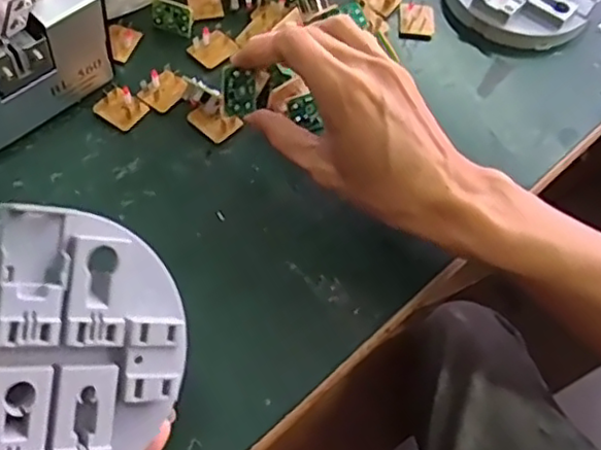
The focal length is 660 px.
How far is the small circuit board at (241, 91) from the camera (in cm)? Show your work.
Edges: (239, 67), (239, 118)
Real span ≈ 3.0 cm
Span in the image = 118 − 67 = 51 px
Depth = focal length × real span / span in the image = 660 × 3.0 / 51 = 38.8 cm
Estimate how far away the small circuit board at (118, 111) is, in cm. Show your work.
Edges: (105, 92), (137, 123)
Real span ≈ 2.9 cm
Span in the image = √((137 − 105)² + (123 − 92)²) = 45 px
Depth = focal length × real span / span in the image = 660 × 2.9 / 45 = 42.5 cm
